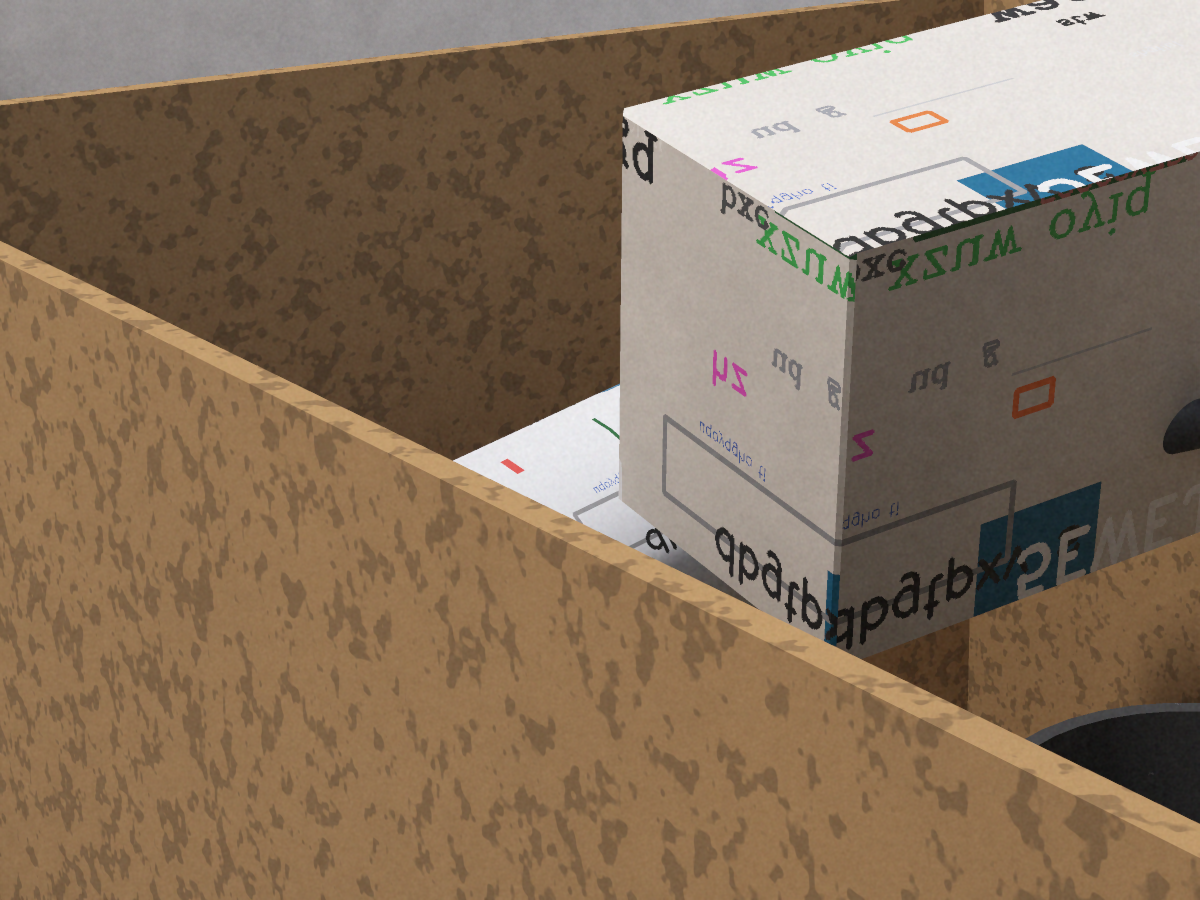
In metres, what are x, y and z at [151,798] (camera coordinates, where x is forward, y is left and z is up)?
(0.464, 0.067, -0.052)

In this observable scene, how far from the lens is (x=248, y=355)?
64.7 cm

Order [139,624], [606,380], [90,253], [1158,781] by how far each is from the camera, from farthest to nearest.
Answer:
[606,380], [90,253], [1158,781], [139,624]

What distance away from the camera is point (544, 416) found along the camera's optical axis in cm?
69.1

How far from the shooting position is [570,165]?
2.227 feet

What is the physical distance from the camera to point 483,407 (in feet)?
2.237

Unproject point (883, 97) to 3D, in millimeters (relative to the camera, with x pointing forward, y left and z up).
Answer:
(519, -47, 59)

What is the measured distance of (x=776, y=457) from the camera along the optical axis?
50.2 centimetres

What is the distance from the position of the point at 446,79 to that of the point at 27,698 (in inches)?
8.02

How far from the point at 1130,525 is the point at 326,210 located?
0.652 ft

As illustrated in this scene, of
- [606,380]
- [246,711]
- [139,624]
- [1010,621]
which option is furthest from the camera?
[1010,621]

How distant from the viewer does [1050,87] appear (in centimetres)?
52.3

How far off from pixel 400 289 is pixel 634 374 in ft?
0.458

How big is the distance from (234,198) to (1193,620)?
238mm

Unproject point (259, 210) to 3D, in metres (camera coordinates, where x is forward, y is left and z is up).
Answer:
(0.640, 0.070, 0.049)

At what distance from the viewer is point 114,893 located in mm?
484

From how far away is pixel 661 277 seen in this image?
51.8cm

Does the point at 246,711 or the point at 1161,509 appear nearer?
the point at 246,711

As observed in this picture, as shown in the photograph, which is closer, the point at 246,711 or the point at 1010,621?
the point at 246,711

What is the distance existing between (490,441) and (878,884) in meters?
0.386

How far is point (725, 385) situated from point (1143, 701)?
9.80 inches

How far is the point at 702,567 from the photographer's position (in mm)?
565

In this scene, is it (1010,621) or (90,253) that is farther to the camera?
(1010,621)
